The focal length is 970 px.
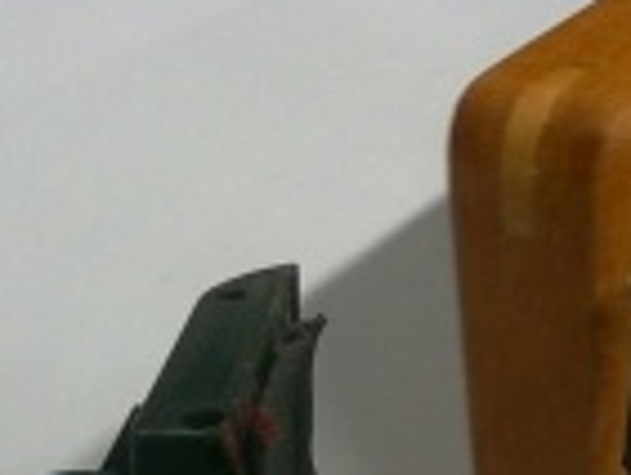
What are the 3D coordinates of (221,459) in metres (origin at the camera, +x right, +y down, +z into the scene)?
(-0.007, 0.016, 0.071)

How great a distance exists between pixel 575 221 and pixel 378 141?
0.604 feet

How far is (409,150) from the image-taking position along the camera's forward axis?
10.75 inches

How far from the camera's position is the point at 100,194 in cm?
24.1

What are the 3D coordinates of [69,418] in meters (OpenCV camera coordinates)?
(-0.049, 0.037, 0.196)

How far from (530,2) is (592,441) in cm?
26.3

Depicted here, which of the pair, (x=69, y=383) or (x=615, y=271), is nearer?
(x=615, y=271)

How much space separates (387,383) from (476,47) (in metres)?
0.141

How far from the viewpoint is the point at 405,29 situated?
0.315 meters

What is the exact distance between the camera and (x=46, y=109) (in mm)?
260

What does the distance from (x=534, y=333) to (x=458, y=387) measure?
0.393ft

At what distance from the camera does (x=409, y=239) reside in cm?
24.9

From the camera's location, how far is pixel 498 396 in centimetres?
11.1

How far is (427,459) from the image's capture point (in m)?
0.203

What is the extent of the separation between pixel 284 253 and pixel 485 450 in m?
0.123

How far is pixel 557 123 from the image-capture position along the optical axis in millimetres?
91

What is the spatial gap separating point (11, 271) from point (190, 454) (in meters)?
0.160

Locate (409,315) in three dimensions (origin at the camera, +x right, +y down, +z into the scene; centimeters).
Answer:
(2.3, 1.9, 23.0)

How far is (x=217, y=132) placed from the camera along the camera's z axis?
264mm
